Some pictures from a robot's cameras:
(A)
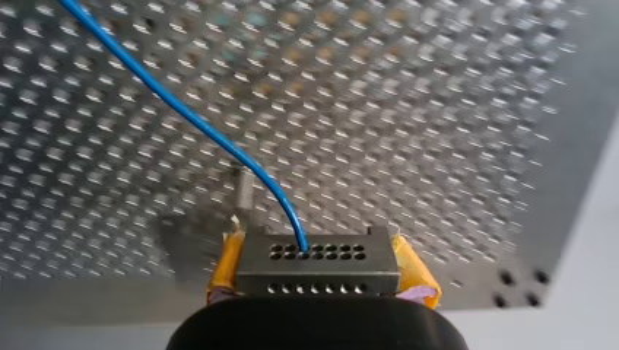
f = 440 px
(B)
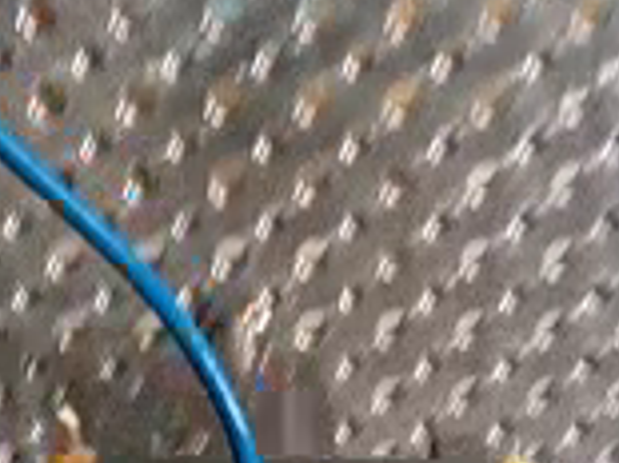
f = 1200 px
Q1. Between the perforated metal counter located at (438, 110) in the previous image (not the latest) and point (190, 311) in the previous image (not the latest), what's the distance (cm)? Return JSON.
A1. {"answer_cm": 27.0}

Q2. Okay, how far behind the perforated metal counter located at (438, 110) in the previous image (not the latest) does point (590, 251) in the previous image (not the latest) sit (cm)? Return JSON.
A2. {"answer_cm": 8.2}

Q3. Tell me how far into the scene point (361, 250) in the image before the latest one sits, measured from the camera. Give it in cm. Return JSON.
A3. {"answer_cm": 11.9}

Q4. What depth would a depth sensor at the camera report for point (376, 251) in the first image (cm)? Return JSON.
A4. {"answer_cm": 11.5}

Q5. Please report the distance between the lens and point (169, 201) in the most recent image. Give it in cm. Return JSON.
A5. {"answer_cm": 28.4}

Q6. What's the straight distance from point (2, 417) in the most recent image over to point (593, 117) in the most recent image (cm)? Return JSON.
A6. {"answer_cm": 16.5}

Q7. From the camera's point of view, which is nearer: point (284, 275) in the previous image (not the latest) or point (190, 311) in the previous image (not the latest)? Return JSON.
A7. {"answer": "point (284, 275) in the previous image (not the latest)"}

